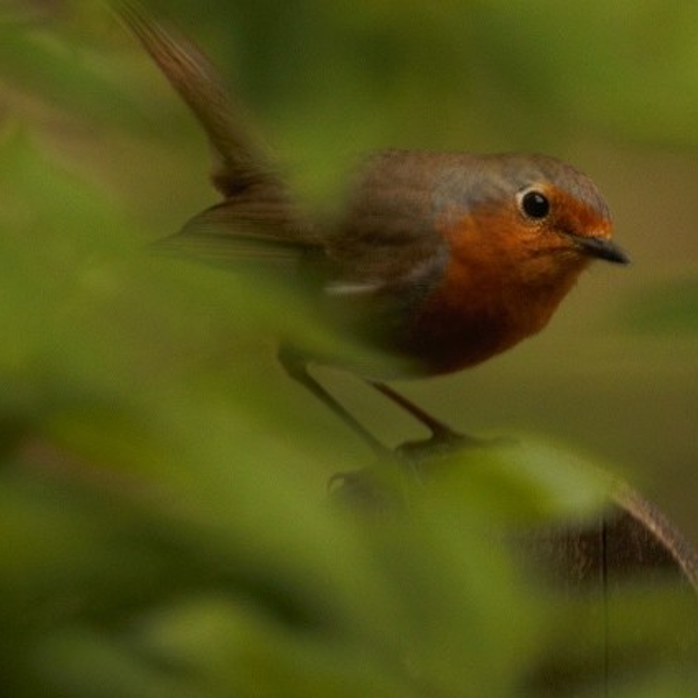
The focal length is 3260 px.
the bird grasp width	0.061 meters
